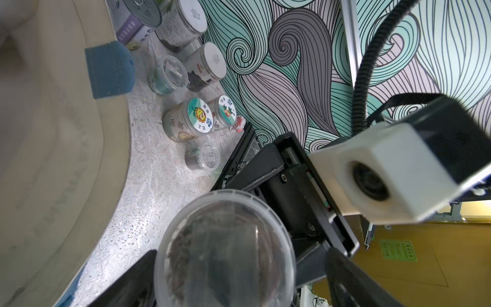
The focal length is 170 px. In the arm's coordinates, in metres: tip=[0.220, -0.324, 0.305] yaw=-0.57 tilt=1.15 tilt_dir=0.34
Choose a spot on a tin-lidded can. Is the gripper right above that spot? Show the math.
Tin-lidded can: pixel (135, 15)
Where the gripper would land: (242, 253)
Gap right in the picture ≈ -0.028 m
Gap up in the picture ≈ 0.330 m
Picture right, in the arm's axes = (cos(yaw), sin(yaw)) = (cos(-0.57), sin(-0.57)) = (0.842, -0.540)
Picture up, in the arm's axes = (-sin(yaw), cos(yaw)) = (0.540, 0.842)
Move = gap right × picture right + gap up × picture up = -0.028 × (0.842, -0.540) + 0.330 × (0.540, 0.842) = (0.155, 0.293) m
Goal = tip + move = (0.220, -0.324) + (0.155, 0.293) = (0.375, -0.031) m
Length of the move = √(0.155² + 0.293²) = 0.331 m
Lined up (within 0.02 m)? 0.331 ≥ 0.02, so no
